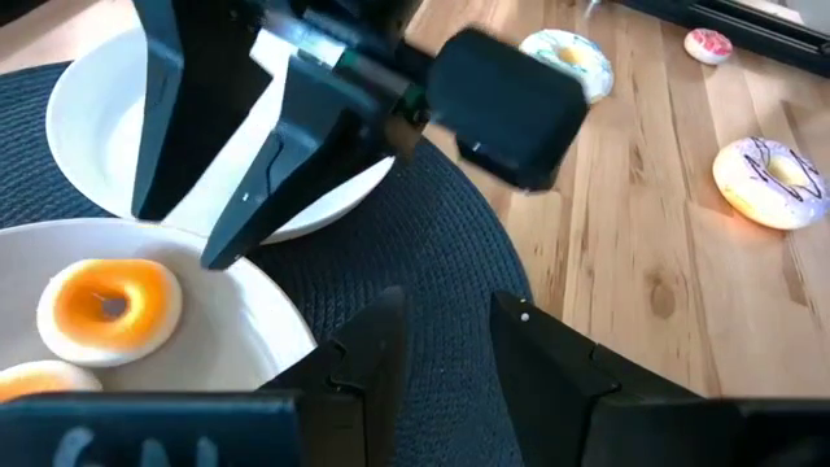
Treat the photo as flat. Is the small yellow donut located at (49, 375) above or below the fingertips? The small yellow donut located at (49, 375) appears below the fingertips in the photo.
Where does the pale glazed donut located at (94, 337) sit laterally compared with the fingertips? The lateral move that lines the hand up with the pale glazed donut located at (94, 337) is 13.8 cm left.
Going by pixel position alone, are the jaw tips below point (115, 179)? Yep.
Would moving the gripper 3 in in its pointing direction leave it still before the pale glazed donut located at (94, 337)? Nope
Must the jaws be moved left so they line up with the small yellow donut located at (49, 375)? Yep
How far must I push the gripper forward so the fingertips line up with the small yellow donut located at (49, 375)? Only counting the approach direction, the small yellow donut located at (49, 375) is forward of the fingertip plane by 3.1 cm.
